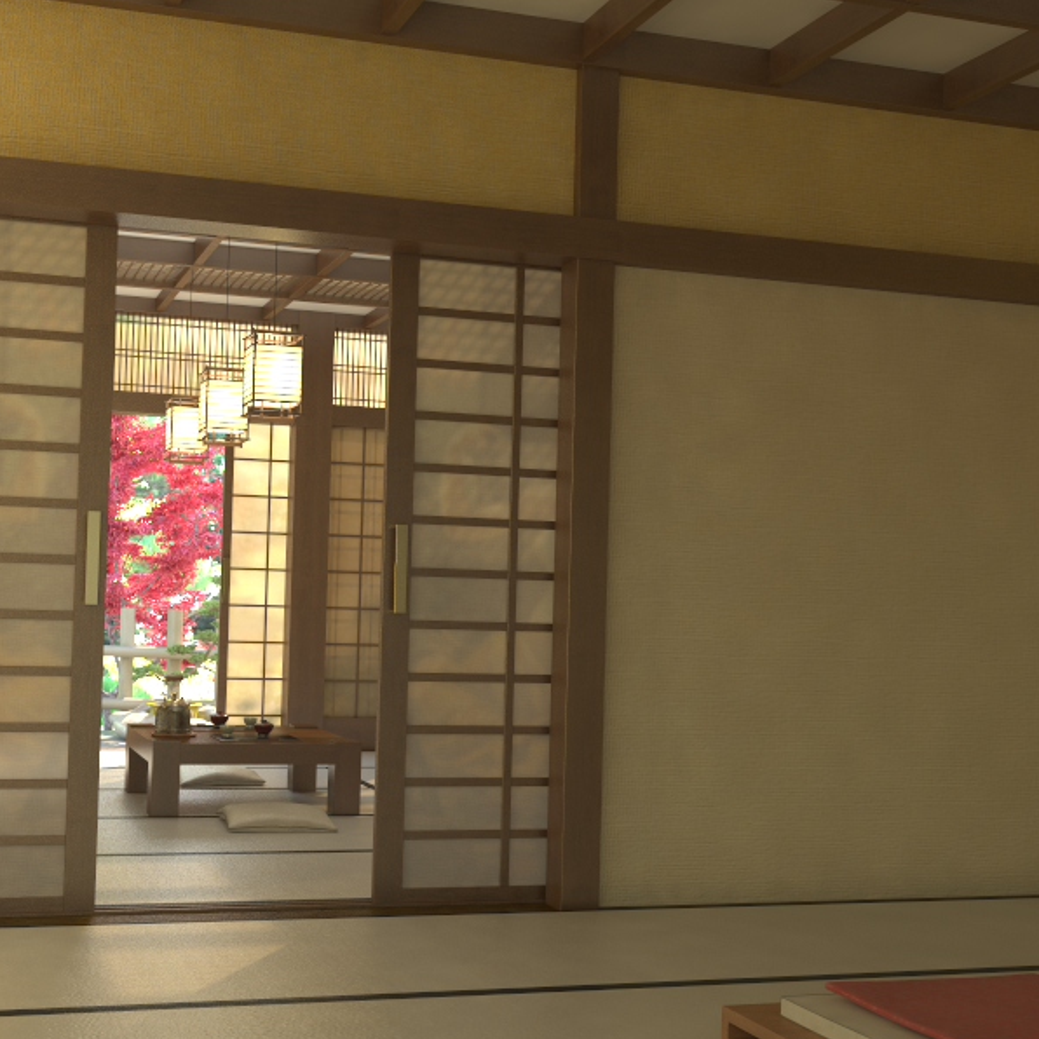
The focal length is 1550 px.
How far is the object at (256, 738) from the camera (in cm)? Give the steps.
Opposite edges: (200, 736), (297, 737)
True size ≈ 46.8 cm
Size in the image = sqrt((297 - 200)^2 + (737 - 736)^2) = 97 px
Depth = focal length * true size / size in the image = 1550 * 46.8 / 97 = 747.8 cm
